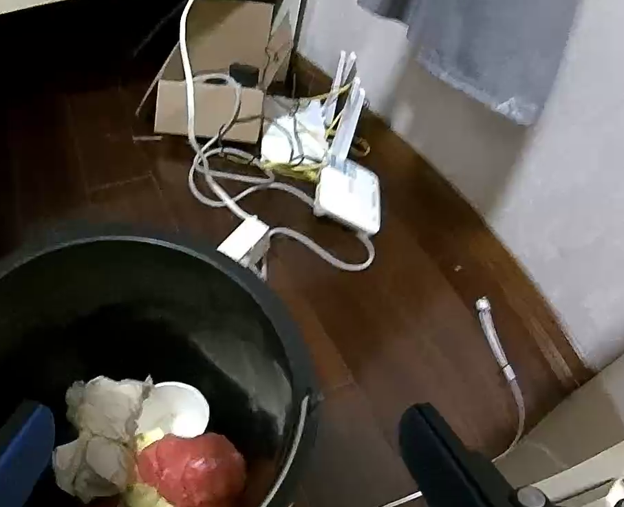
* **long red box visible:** No.
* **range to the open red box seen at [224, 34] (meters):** Open red box not found.
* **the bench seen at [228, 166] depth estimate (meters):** No bench visible.
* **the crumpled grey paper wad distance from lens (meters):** 0.284
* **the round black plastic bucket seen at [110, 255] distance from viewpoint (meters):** 0.279
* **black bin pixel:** [0, 309]
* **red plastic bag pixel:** [199, 471]
